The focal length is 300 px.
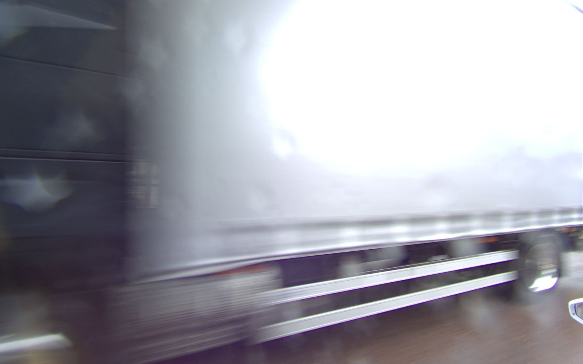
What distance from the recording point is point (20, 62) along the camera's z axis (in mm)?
1480

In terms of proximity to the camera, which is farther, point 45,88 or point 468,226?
point 468,226

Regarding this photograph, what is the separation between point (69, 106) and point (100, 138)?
204mm

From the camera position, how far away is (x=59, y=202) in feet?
5.12

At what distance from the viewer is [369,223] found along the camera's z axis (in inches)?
98.4

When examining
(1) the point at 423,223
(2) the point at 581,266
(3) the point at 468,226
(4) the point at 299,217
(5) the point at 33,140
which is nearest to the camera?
(5) the point at 33,140

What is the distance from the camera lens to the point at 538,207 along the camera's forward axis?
3.82 m

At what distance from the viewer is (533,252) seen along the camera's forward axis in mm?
3893

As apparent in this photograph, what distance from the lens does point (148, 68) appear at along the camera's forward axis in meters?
1.74

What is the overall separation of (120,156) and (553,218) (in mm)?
5099

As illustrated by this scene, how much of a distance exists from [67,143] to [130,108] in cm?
36

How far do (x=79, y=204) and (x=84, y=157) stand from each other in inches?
9.7

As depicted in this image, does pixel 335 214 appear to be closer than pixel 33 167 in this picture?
No

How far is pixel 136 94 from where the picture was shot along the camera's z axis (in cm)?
173

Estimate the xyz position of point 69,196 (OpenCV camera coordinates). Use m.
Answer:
(-1.19, 0.06, 1.59)

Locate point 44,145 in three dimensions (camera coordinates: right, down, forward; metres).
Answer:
(-1.28, -0.19, 1.54)

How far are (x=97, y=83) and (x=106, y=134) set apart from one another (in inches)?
10.4

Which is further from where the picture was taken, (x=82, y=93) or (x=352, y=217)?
(x=352, y=217)

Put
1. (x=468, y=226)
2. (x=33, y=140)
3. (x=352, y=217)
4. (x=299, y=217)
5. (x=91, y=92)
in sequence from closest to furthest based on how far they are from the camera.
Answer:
(x=33, y=140), (x=91, y=92), (x=299, y=217), (x=352, y=217), (x=468, y=226)

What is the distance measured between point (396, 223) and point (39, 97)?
2.62 metres

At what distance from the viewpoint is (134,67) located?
1.71m

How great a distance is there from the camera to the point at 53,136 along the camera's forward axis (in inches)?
60.1

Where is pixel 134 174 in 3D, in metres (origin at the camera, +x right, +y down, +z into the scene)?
(-0.93, -0.06, 1.73)
